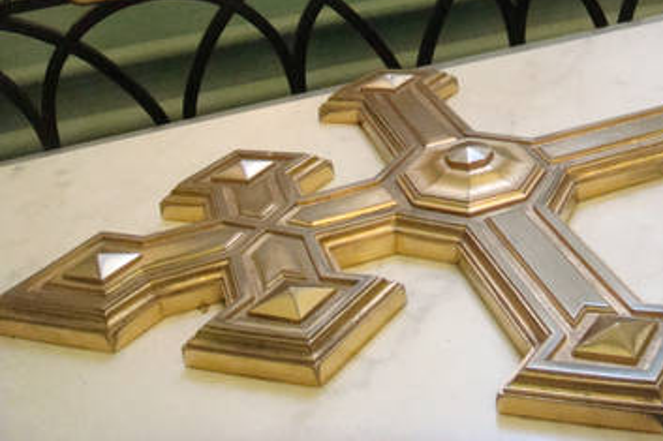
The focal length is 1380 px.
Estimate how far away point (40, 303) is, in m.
0.956
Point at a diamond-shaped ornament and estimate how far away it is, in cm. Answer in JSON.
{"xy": [292, 303], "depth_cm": 90.8}
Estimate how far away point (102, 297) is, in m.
0.952
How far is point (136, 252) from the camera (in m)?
0.992
